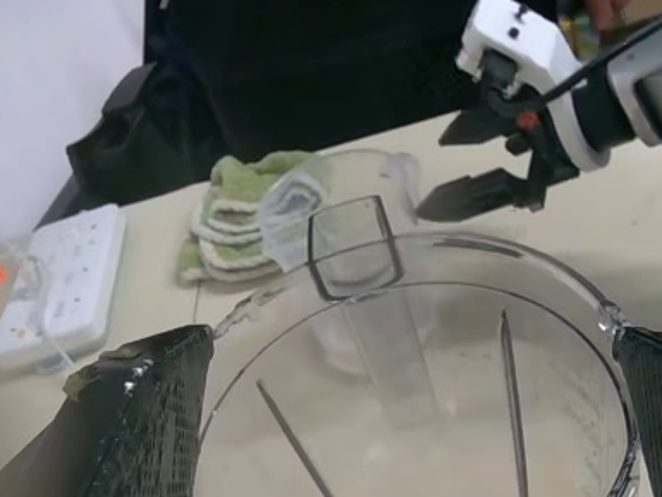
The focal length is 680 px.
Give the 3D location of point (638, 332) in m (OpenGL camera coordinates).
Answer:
(0.044, -0.012, -0.094)

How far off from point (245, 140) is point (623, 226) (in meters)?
0.520

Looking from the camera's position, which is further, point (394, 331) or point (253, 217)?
point (253, 217)

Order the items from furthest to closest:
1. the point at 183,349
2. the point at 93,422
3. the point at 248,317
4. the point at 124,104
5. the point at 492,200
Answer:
the point at 124,104
the point at 492,200
the point at 248,317
the point at 183,349
the point at 93,422

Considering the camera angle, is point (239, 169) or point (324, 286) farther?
point (239, 169)

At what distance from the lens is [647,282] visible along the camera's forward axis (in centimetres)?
41.6

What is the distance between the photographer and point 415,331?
239 millimetres

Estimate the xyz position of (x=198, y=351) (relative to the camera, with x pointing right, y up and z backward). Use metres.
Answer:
(-0.019, -0.015, -0.098)

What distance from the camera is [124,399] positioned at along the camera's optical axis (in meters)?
0.070

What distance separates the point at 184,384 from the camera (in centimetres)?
9.0

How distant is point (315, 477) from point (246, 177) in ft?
1.348

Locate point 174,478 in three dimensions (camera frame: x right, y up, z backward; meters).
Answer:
(-0.019, -0.028, -0.082)

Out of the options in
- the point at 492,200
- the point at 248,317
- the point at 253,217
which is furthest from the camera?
the point at 253,217

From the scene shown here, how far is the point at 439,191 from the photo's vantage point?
443 millimetres

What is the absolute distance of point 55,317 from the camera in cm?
53.9

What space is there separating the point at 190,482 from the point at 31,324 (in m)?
0.499

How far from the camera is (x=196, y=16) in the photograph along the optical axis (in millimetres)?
820

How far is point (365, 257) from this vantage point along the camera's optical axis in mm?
228

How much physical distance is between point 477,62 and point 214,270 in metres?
0.274

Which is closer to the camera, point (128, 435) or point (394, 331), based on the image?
point (128, 435)

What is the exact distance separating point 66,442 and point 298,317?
0.552 ft

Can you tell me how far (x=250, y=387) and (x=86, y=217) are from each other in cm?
49.4

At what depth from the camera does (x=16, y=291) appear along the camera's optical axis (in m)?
0.589
